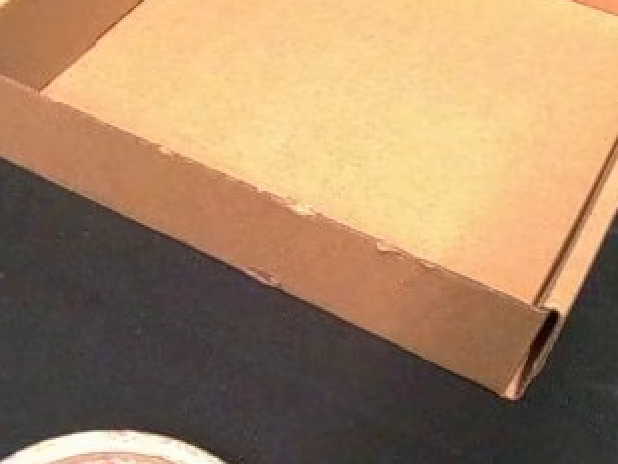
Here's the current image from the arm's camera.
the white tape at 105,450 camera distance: 0.188 m
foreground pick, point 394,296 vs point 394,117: point 394,296
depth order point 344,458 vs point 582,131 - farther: point 582,131
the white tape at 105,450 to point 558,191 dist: 0.168 m
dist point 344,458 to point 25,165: 0.145 m
